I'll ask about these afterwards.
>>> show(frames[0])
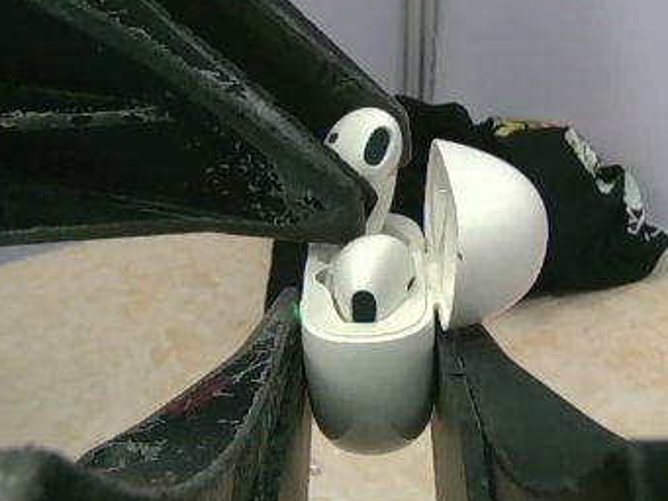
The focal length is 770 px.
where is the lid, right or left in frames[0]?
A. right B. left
A. right
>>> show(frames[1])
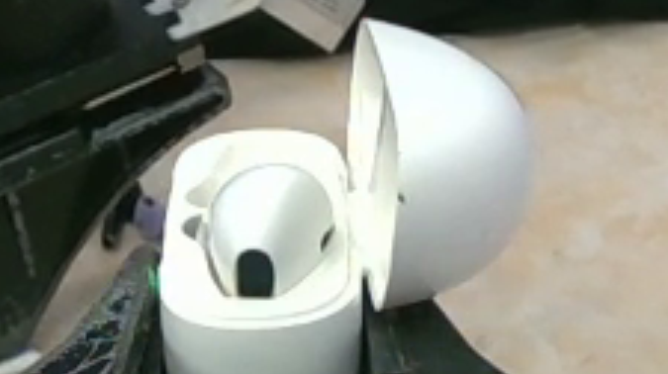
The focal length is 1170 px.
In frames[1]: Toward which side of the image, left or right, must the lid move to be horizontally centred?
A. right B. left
B. left
